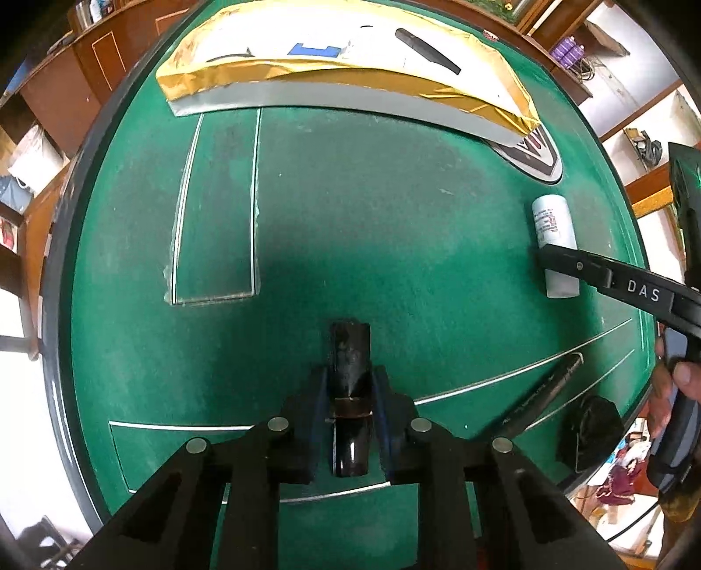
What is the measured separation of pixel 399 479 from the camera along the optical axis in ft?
0.21

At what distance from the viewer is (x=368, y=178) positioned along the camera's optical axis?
0.15 metres

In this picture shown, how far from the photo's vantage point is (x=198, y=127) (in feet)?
0.45

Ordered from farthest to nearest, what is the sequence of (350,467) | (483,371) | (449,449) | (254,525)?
1. (483,371)
2. (350,467)
3. (449,449)
4. (254,525)

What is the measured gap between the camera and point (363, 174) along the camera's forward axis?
15.3 cm

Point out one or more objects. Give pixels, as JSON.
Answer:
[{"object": "bronze band", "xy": [352, 407]}]

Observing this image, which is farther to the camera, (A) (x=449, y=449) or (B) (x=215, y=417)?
(B) (x=215, y=417)

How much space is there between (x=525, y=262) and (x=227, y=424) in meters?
0.22

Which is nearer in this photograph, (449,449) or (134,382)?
(449,449)

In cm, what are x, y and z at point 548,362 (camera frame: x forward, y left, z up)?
(15.8, -15.4, -4.6)

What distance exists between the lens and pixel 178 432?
0.11m

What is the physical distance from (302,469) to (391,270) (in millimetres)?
110

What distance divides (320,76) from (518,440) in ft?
0.90

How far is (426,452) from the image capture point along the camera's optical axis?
0.216 ft

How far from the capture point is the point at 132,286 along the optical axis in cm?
11.4

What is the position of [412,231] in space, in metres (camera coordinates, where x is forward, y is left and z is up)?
(0.152, -0.039, 0.041)

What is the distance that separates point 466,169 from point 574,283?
119mm

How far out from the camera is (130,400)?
10.3 cm
